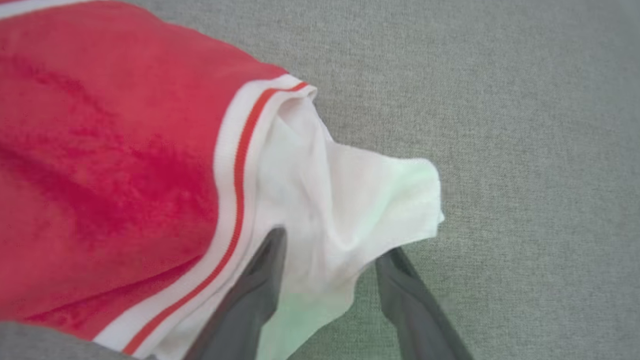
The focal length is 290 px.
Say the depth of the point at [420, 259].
13.0 centimetres

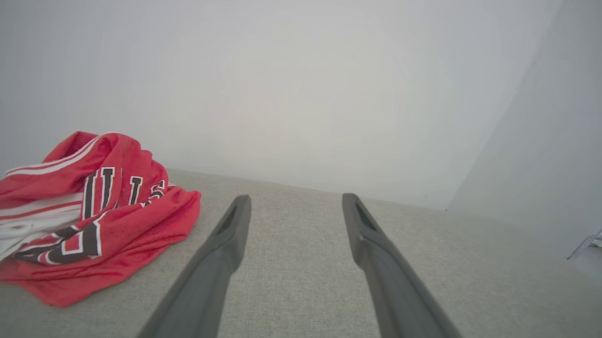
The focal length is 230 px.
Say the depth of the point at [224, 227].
8.2 centimetres

